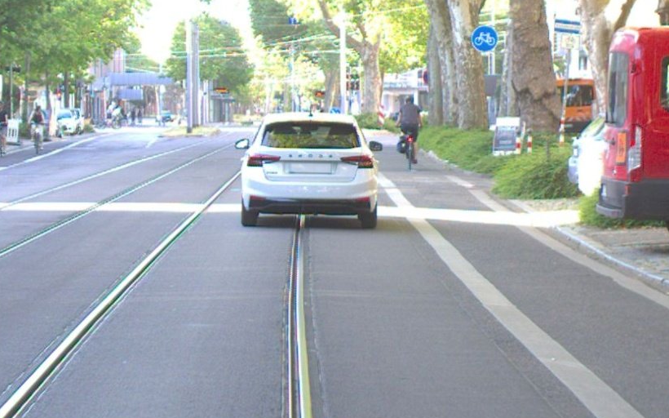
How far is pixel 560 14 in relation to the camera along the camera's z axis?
211 ft

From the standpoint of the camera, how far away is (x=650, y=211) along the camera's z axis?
30565 mm

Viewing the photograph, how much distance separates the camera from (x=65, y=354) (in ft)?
55.8

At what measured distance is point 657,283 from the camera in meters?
25.8

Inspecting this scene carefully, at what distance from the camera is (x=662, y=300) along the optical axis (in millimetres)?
23551

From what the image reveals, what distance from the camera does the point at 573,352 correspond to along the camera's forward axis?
18.0m

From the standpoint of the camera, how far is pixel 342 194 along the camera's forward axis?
33.9m

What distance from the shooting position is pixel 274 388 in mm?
14962
